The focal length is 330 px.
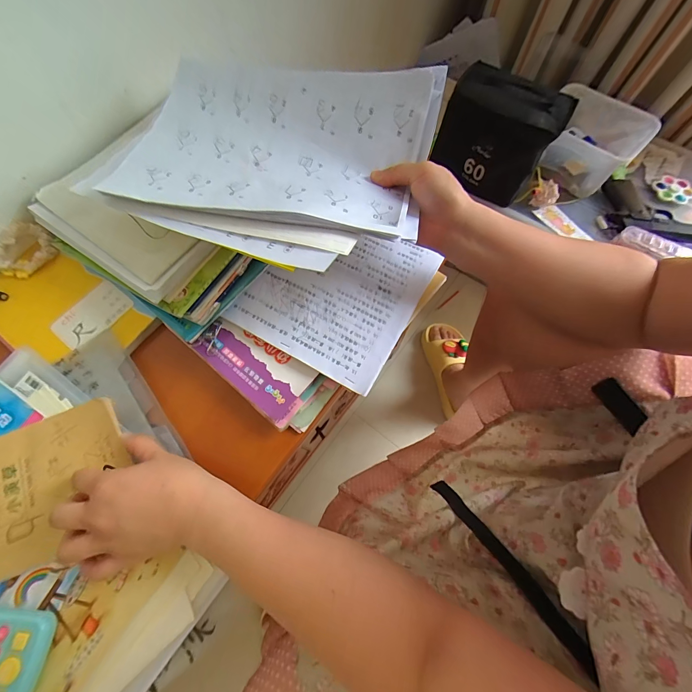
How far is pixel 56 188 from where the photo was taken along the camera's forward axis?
0.38 meters

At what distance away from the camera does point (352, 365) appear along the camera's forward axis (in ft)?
1.15

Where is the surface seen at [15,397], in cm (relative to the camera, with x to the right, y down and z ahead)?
(-34.7, 5.4, 34.0)

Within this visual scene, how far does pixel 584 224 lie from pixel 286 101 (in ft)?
2.11

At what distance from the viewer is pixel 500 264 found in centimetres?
32.5

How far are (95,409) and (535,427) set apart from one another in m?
0.53

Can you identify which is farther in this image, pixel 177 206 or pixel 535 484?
pixel 535 484

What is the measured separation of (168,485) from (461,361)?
0.64 meters

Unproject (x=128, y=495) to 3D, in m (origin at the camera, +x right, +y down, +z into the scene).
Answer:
(-0.173, 0.118, 0.261)

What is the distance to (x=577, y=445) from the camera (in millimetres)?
412

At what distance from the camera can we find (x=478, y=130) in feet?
1.89

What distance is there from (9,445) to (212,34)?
57.5 cm

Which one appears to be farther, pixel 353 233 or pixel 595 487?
pixel 595 487

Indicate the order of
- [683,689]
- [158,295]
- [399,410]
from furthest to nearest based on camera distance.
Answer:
[399,410], [158,295], [683,689]

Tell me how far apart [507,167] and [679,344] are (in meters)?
0.44

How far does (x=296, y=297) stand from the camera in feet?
1.25

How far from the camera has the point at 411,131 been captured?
335mm

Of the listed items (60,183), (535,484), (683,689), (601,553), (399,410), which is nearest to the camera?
(683,689)

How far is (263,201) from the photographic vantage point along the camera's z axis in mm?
297

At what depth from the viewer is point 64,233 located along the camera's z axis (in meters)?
0.37

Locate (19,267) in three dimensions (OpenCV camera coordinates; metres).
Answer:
(-0.409, -0.098, 0.402)

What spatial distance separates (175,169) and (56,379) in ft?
0.85

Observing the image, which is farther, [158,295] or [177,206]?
[158,295]
